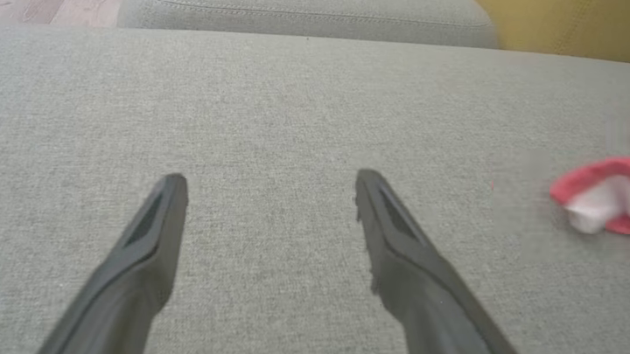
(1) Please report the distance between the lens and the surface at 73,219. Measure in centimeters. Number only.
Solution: 18.5
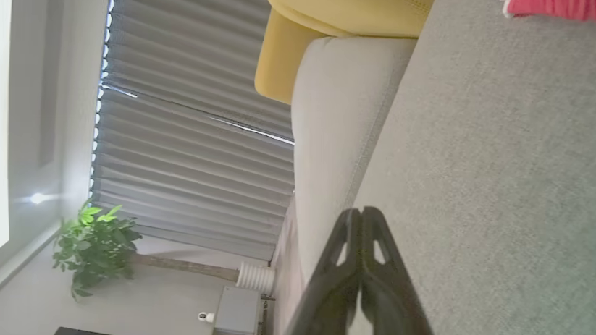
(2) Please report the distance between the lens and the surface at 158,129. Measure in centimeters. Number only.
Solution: 392.8
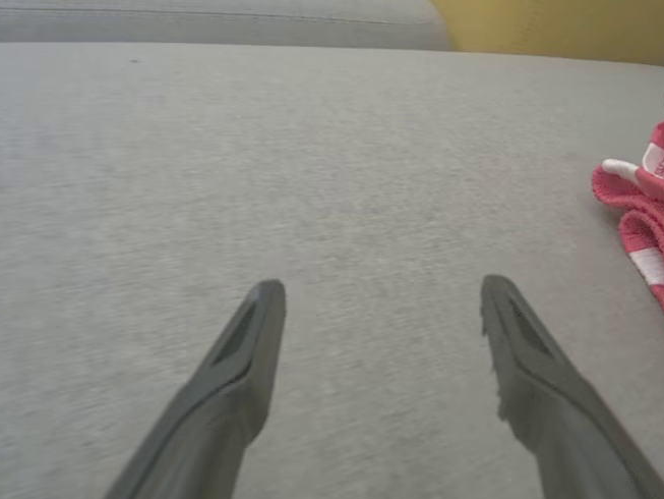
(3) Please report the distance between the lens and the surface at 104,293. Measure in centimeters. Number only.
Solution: 16.3
